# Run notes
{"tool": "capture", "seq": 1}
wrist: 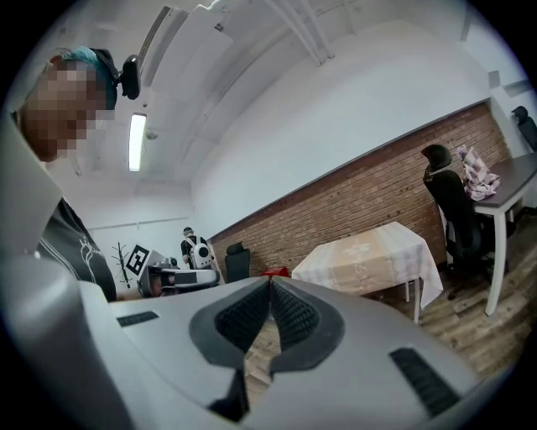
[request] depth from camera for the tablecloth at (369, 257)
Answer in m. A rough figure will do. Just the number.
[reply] 0.6
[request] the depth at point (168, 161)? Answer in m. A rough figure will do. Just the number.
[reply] 2.3
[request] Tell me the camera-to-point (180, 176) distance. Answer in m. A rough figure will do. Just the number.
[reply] 2.9
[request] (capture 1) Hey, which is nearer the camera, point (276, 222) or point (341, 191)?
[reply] point (341, 191)
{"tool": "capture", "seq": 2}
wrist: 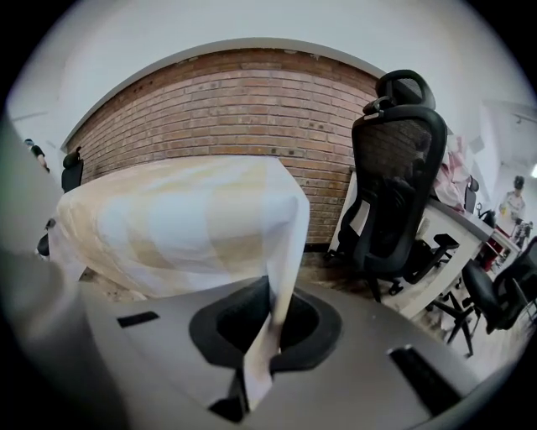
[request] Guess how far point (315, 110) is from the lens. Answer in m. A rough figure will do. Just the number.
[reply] 0.6
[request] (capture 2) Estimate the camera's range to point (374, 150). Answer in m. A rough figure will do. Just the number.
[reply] 0.4
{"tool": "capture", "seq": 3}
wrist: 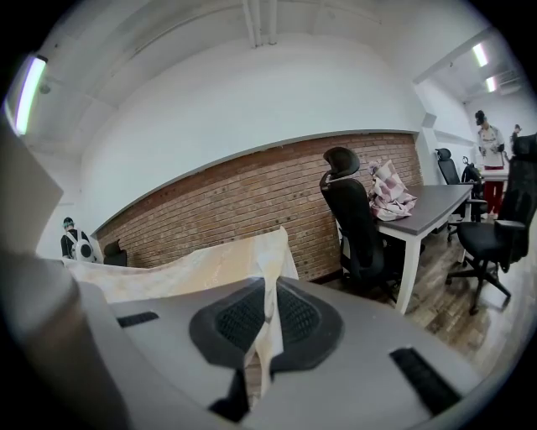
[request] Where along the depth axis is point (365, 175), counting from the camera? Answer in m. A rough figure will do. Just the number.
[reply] 1.1
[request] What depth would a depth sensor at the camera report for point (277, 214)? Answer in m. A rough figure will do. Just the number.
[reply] 1.2
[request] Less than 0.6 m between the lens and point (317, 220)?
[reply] no
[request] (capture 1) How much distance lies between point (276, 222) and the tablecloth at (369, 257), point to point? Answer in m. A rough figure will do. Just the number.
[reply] 1.4
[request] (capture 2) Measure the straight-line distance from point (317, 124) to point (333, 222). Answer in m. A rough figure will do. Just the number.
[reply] 0.7
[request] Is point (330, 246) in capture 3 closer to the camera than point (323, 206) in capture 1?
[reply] yes
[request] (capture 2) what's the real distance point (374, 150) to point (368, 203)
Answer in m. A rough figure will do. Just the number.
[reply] 0.2
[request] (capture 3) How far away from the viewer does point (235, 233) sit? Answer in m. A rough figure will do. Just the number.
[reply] 1.2
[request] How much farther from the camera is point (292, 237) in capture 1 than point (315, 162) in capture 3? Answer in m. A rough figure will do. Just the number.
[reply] 0.6
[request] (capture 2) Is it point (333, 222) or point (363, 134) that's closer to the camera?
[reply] point (363, 134)
